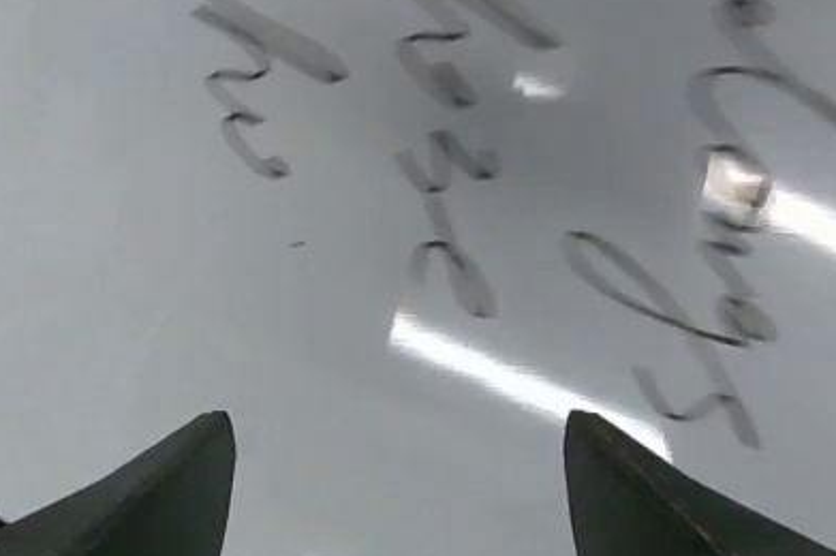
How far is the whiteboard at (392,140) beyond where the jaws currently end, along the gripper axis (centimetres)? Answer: 11 centimetres.
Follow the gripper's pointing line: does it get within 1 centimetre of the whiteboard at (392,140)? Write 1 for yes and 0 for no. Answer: 0
